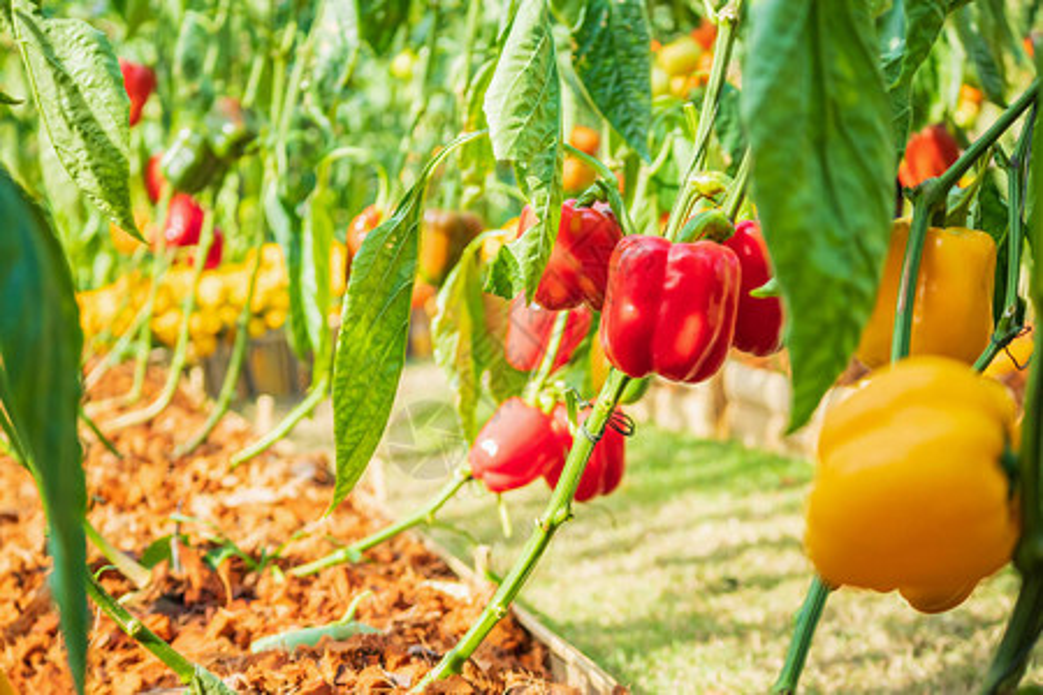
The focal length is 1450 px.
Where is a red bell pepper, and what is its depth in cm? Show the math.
Pixel: (670, 306)
Edges: (640, 376), (698, 242)
Apparent size = √((698 - 640)² + (376 - 242)²) = 146 px
True size ≈ 7.5 cm
Depth = focal length × true size / apparent size = 1450 × 7.5 / 146 = 74.5 cm
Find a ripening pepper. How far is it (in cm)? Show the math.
Pixel: (914, 485)
Edges: (888, 589), (944, 357)
Apparent size = √((944 - 888)² + (589 - 357)²) = 239 px
True size ≈ 9.5 cm
Depth = focal length × true size / apparent size = 1450 × 9.5 / 239 = 57.6 cm
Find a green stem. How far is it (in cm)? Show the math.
Pixel: (538, 536)
Edges: (422, 691), (626, 376)
Apparent size = √((626 - 422)² + (691 - 376)²) = 375 px
True size ≈ 20.3 cm
Depth = focal length × true size / apparent size = 1450 × 20.3 / 375 = 78.5 cm
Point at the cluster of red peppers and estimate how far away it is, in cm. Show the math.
Pixel: (633, 332)
Edges: (471, 462), (756, 223)
Apparent size = √((756 - 471)² + (462 - 223)²) = 372 px
True size ≈ 19.6 cm
Depth = focal length × true size / apparent size = 1450 × 19.6 / 372 = 76.4 cm
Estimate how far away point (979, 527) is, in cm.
56.8
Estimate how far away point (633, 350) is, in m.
0.755
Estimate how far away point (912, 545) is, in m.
0.582
